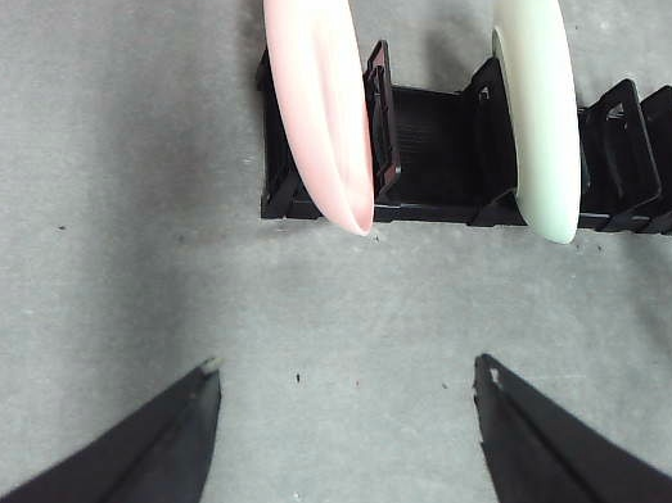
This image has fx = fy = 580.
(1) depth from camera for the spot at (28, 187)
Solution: roughly 37.5cm
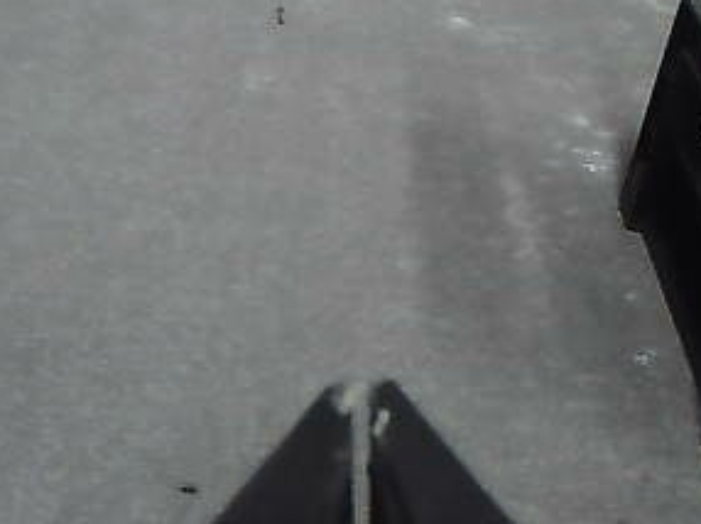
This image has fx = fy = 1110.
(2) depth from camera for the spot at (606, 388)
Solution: roughly 30.0cm
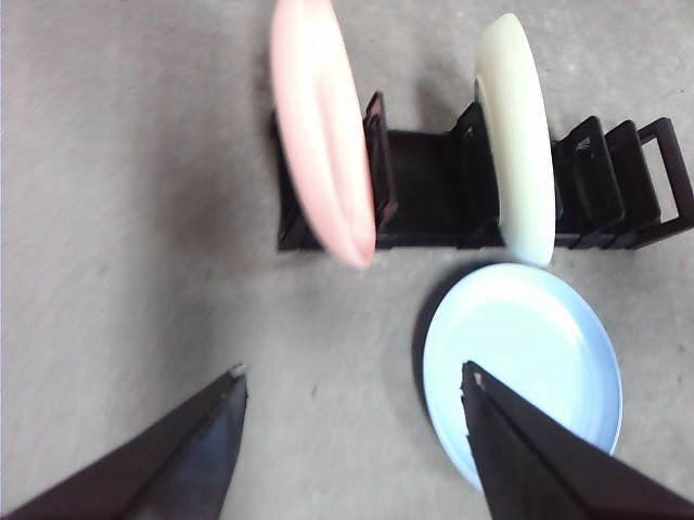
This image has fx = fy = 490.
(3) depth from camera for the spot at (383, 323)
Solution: roughly 41.7cm
